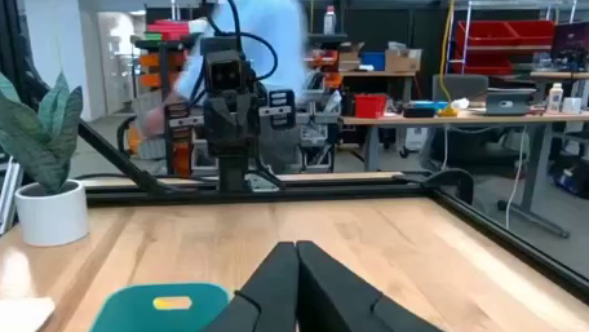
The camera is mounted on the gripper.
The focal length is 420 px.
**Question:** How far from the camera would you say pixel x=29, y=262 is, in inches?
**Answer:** 19.6in

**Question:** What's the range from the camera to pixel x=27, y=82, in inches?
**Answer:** 24.4in

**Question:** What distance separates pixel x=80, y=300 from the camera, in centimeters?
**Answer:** 42.5cm

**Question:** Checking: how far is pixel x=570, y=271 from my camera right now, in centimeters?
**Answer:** 47.9cm

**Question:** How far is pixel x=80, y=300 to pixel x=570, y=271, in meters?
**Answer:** 0.529m

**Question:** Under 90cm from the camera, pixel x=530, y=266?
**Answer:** yep

